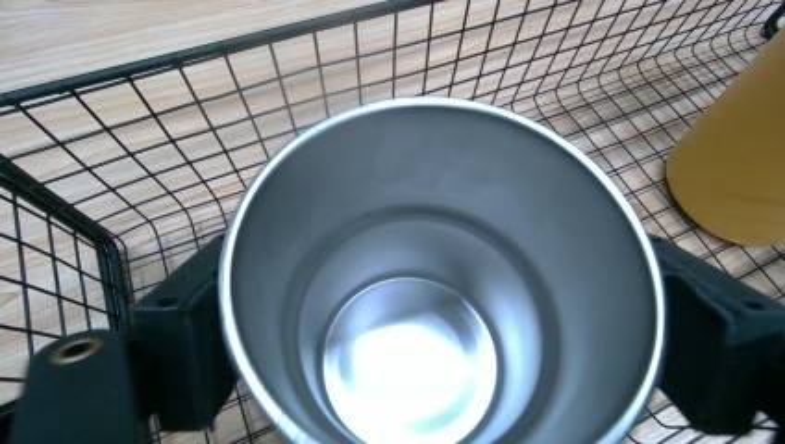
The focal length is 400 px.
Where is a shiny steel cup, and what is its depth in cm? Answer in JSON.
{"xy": [443, 313], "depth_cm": 13.4}
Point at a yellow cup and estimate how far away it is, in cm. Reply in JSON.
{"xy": [726, 161], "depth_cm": 14.9}
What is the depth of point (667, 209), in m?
0.178
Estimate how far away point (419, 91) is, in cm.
20.3
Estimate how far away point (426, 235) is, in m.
0.116
